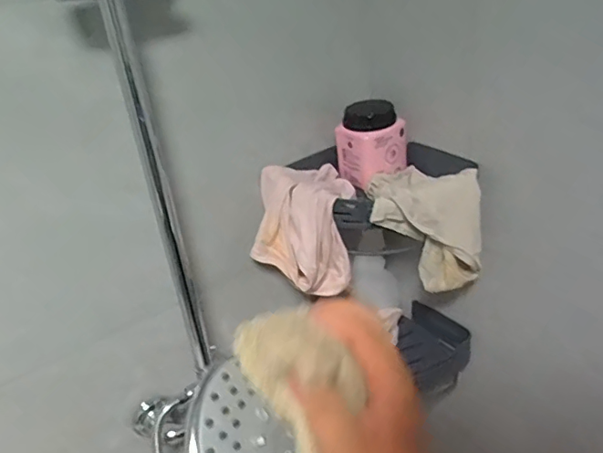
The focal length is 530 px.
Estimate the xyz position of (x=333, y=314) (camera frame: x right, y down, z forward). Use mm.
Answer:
(19, 52, 314)

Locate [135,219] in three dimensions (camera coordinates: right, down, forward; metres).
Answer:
(-0.205, -0.008, 0.656)

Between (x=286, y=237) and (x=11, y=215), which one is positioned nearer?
(x=11, y=215)

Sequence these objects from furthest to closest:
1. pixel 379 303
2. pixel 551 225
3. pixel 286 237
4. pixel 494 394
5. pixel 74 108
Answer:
1. pixel 379 303
2. pixel 494 394
3. pixel 286 237
4. pixel 551 225
5. pixel 74 108

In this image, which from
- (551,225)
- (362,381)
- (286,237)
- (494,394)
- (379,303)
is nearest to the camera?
(362,381)

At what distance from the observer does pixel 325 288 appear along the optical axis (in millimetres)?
751

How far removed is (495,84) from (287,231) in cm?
32.6

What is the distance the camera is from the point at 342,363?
30.1cm

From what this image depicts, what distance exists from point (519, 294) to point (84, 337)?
23.81 inches

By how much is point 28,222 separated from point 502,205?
58.5 cm

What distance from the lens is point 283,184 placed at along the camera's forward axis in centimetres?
73.5

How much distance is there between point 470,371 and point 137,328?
0.532m

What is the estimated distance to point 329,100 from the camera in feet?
2.706

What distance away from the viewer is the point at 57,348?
2.224ft

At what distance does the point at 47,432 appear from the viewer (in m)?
0.699

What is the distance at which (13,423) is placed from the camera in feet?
2.190

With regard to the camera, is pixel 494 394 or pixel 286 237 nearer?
pixel 286 237

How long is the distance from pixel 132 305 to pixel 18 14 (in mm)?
366

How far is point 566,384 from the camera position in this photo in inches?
30.16

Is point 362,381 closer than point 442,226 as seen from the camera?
Yes

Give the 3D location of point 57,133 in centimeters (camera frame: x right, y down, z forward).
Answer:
(-26.6, -10.1, 58.1)

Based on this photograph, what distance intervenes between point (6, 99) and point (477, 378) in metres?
0.770

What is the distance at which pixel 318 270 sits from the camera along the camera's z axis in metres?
0.730
